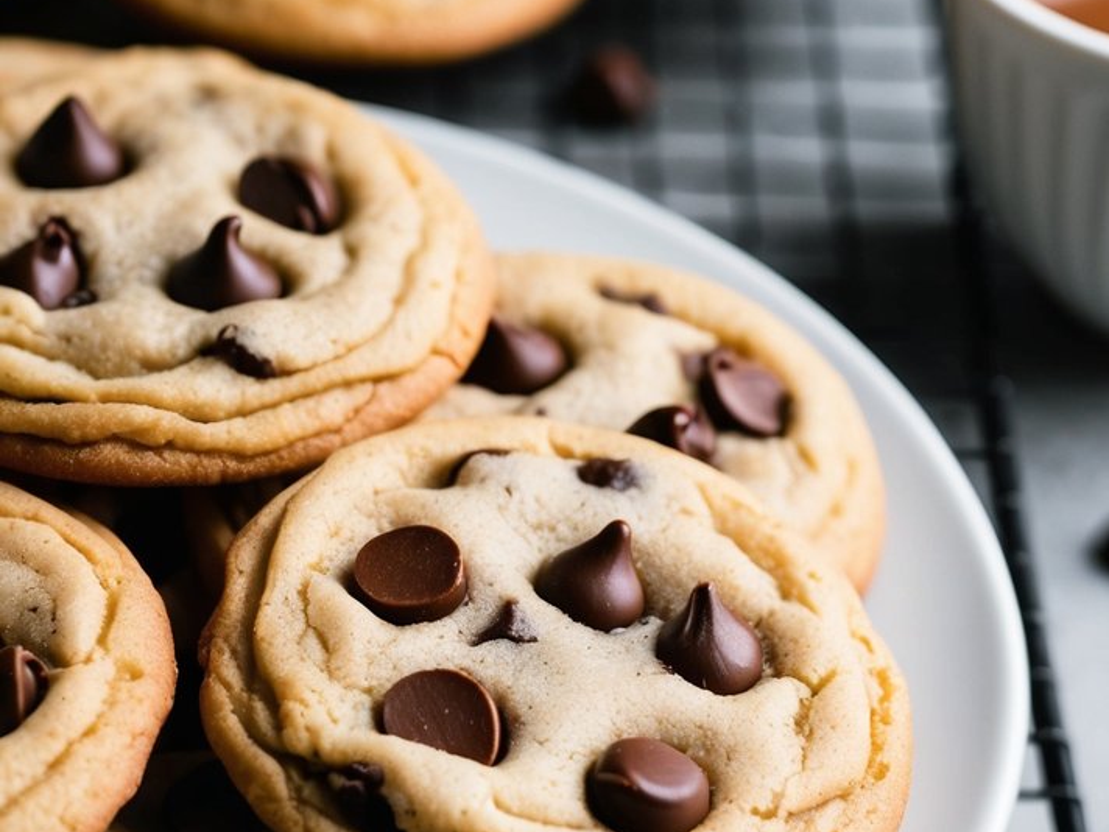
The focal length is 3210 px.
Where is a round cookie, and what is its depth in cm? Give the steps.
Location: (553, 692)
Edge pixels: (225, 600), (905, 795)
Apparent span = √((905 − 225)² + (795 − 600)²) = 707 px
Real span ≈ 7.5 cm
Distance = focal length × real span ÷ apparent span = 3210 × 7.5 ÷ 707 = 34.1 cm
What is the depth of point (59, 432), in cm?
35.4
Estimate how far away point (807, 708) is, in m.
0.345
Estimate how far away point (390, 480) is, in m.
0.360
